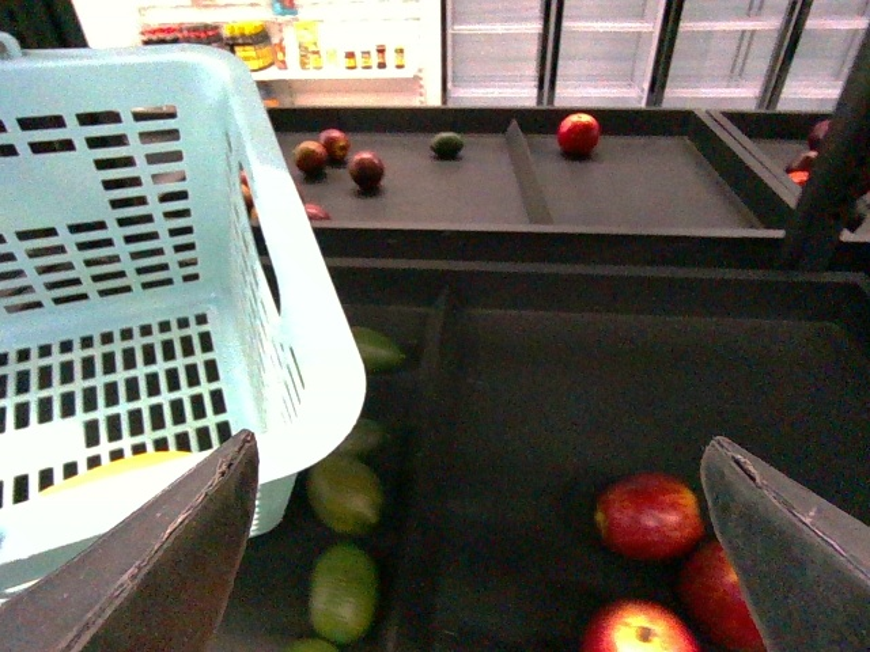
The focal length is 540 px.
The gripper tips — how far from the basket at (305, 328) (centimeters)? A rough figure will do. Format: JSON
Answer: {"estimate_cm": 13}
